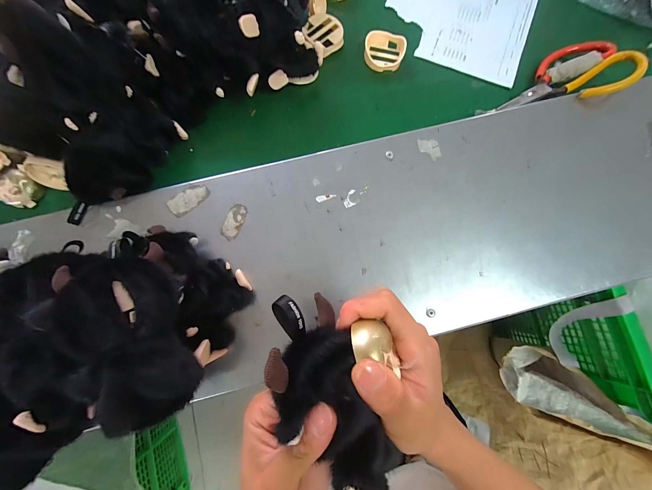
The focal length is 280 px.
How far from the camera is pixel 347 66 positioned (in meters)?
0.400

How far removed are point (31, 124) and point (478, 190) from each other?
0.491m

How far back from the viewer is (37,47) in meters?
0.273

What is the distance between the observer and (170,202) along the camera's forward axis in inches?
13.04

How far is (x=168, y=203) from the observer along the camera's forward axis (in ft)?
1.085

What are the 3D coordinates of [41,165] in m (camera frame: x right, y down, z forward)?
(-0.335, -0.093, 0.333)

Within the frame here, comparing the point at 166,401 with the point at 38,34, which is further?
the point at 38,34

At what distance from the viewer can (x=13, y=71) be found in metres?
0.258

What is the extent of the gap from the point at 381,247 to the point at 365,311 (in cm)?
14.2

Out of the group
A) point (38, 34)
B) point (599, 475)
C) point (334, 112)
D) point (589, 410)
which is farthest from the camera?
point (589, 410)

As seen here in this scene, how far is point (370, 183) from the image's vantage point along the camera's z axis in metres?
0.339

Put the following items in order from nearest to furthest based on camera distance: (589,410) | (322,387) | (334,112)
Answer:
(322,387), (334,112), (589,410)

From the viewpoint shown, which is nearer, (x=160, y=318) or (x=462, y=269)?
(x=160, y=318)

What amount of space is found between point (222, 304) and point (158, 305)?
0.065 meters

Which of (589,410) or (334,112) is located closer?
(334,112)

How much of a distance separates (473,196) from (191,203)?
13.11 inches

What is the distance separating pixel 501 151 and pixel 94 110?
47.8 centimetres

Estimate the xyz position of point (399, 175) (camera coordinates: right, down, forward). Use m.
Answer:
(0.089, -0.084, 0.341)

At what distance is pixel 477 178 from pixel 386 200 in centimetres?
11.3

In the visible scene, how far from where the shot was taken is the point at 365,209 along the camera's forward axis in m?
0.332

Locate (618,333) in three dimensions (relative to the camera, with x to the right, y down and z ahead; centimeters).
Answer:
(53.2, 16.1, 51.4)

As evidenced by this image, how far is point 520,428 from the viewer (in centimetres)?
58.5

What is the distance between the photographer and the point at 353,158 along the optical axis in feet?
1.140
